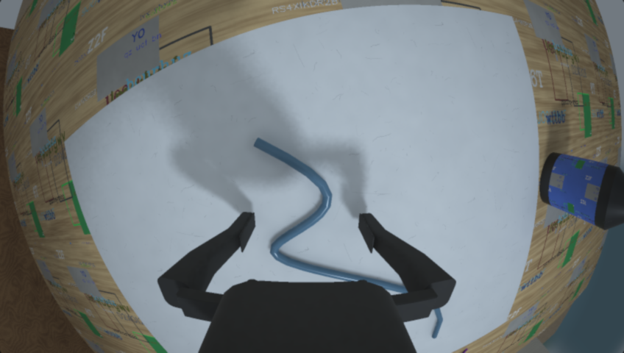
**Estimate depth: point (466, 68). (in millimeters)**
137 mm, roughly.

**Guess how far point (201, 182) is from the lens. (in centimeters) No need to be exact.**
About 15 cm from the camera.

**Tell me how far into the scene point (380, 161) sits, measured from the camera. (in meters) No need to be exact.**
Point (380, 161) sits about 0.15 m away.

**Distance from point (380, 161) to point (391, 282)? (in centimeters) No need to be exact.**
I'd say 11 cm.

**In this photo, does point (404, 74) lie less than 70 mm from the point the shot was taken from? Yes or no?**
No

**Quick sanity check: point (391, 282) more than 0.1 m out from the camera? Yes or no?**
Yes

